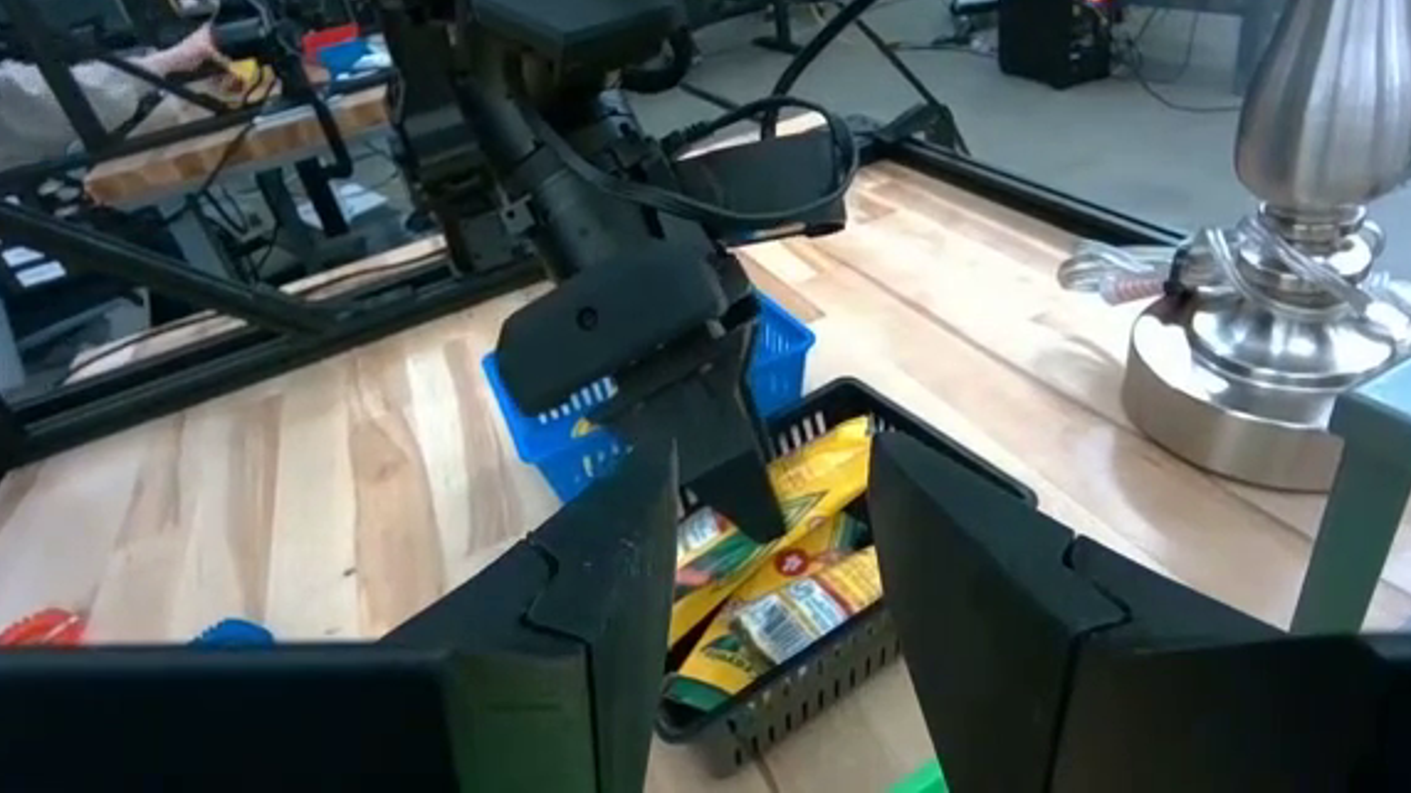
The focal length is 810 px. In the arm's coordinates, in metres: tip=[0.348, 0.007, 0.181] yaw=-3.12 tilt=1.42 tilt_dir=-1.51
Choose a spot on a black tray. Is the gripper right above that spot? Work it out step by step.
Black tray: pixel (730, 732)
Where the gripper would land: below the picture
Gap right in the picture: about -0.044 m
Gap up in the picture: about 0.077 m
Picture right, in the arm's axes = (cos(yaw), sin(yaw)) = (cos(-3.12), sin(-3.12)) = (-1.000, -0.022)
Picture up, in the arm's axes = (-sin(yaw), cos(yaw)) = (0.022, -1.000)
Move = gap right * picture right + gap up * picture up = -0.044 * (-1.000, -0.022) + 0.077 * (0.022, -1.000) = (0.046, -0.076) m
Goal = tip + move = (0.348, 0.007) + (0.046, -0.076) = (0.394, -0.069) m
Distance to move = sqrt(0.046^2 + (-0.076)^2) = 0.089 m
Lined up (within 0.02 m)? 0.089 >= 0.02, so no
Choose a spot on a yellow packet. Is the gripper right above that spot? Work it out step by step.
Yellow packet: pixel (811, 606)
Where the gripper would land: below the picture
Gap right in the picture: about -0.012 m
Gap up in the picture: about 0.118 m
Picture right, in the arm's axes = (cos(yaw), sin(yaw)) = (cos(-3.12), sin(-3.12)) = (-1.000, -0.022)
Picture up, in the arm's axes = (-sin(yaw), cos(yaw)) = (0.022, -1.000)
Move = gap right * picture right + gap up * picture up = -0.012 * (-1.000, -0.022) + 0.118 * (0.022, -1.000) = (0.015, -0.118) m
Goal = tip + move = (0.348, 0.007) + (0.015, -0.118) = (0.363, -0.111) m
Distance to move = sqrt(0.015^2 + (-0.118)^2) = 0.119 m
Lined up (within 0.02 m)? 0.119 >= 0.02, so no
